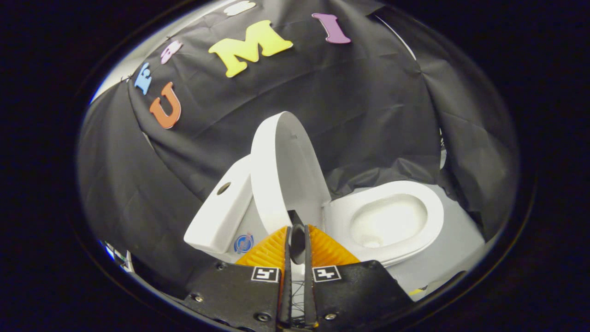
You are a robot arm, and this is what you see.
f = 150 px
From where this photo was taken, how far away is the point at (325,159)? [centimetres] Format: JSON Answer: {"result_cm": 93.3}
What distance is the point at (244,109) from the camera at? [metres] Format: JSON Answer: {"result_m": 0.703}
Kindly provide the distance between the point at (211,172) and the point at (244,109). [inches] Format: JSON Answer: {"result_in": 20.7}
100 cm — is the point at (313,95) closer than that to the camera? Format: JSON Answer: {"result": true}
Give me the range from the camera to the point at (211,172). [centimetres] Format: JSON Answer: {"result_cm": 88.6}
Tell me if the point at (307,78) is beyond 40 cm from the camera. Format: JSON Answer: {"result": true}
